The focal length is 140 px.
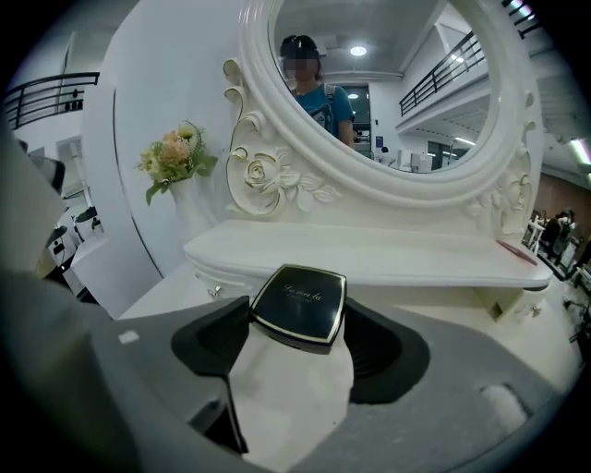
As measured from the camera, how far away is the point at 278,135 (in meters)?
0.192

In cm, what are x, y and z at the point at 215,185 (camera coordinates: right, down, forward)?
(-19.8, -11.9, 31.2)

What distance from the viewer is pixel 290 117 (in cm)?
16.8

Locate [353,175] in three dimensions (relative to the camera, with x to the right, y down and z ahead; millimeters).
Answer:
(83, -81, 183)

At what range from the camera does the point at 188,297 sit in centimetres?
21.8

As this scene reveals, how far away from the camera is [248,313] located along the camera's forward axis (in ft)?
0.316

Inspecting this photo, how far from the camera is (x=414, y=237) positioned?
182 mm

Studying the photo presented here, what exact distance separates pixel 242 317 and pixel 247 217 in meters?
0.230

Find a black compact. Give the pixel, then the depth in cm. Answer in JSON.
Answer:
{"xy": [301, 307], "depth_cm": 9.8}

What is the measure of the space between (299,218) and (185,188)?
0.826ft

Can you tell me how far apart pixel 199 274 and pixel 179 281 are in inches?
5.18

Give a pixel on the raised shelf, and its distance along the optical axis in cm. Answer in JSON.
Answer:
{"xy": [388, 255], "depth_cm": 15.5}

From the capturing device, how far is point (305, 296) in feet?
0.339

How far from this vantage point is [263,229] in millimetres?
250

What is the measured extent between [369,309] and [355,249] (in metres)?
0.102

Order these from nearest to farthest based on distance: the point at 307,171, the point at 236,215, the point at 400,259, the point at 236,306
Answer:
1. the point at 236,306
2. the point at 400,259
3. the point at 307,171
4. the point at 236,215

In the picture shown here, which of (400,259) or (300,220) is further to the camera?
(300,220)

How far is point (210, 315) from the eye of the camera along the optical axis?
0.065 m

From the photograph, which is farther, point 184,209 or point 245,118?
point 184,209
